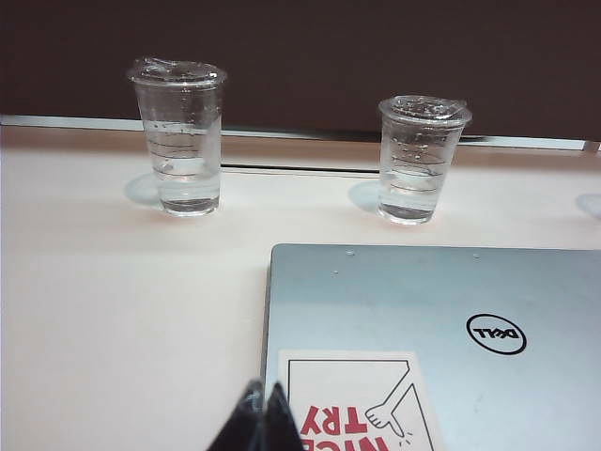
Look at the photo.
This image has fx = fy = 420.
Prompt: Need the closer of the point at (146,43) and the point at (201,290) to the camera. Use a full sentence.
Response: Of the point at (146,43) and the point at (201,290), the lower depth value goes to the point at (201,290).

Prompt: Could you figure out which of the point at (391,251) and the point at (514,427) is farther away? Use a full sentence.
Response: Between the point at (514,427) and the point at (391,251), the one that lies farther from the camera is the point at (391,251).

Prompt: Less than 70cm from the camera: is that where the point at (40,202) is? Yes or no?
Response: yes

Prompt: Is the point at (300,359) out past 50cm from the camera? Yes or no?
Response: no

Prompt: What's the spatial distance between the point at (146,43) and the point at (40,202)? (Unit: cm) Round it. Use a full sentence.
Response: A string stretched from the point at (146,43) to the point at (40,202) would measure 29cm.

Prompt: Can you tell if the point at (276,182) is more than 20cm away from the camera? Yes or no?
Response: yes

